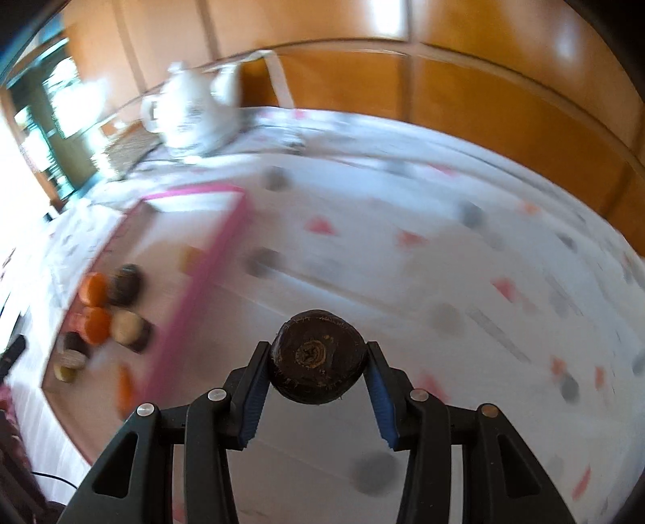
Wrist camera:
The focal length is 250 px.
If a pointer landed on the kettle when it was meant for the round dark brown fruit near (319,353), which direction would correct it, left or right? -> right
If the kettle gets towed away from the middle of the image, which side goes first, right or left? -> left
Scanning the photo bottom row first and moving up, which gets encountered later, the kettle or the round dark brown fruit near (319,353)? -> the kettle
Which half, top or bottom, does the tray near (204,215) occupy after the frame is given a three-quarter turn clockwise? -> bottom
